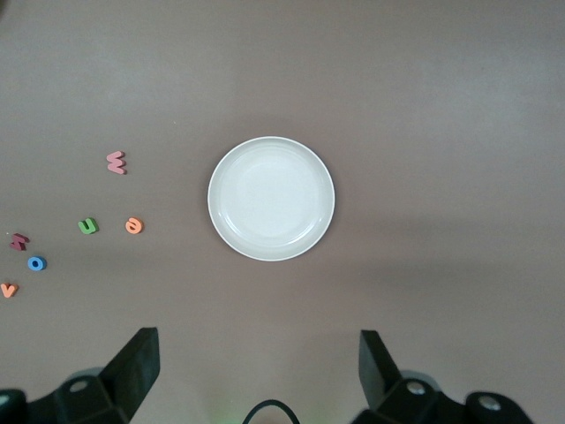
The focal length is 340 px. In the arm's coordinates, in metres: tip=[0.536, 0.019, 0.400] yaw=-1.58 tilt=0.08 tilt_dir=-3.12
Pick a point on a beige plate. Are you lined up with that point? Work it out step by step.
Beige plate: pixel (272, 198)
Going straight down, the gripper lands at: (274, 201)
Offset right in the picture: about -0.004 m
Offset up in the picture: about 0.006 m
Picture right, in the arm's axes = (cos(yaw), sin(yaw)) = (cos(-1.58), sin(-1.58)) = (-0.009, -1.000)
Picture up, in the arm's axes = (-sin(yaw), cos(yaw)) = (1.000, -0.009)
Move = offset right * picture right + offset up * picture up = -0.004 * (-0.009, -1.000) + 0.006 * (1.000, -0.009) = (0.006, 0.004) m
New position = tip + move = (0.536, 0.019) + (0.006, 0.004) = (0.542, 0.023) m
Distance to move = sqrt(0.006^2 + 0.004^2) = 0.007 m
Lined up (within 0.02 m)? 0.007 < 0.02, so yes
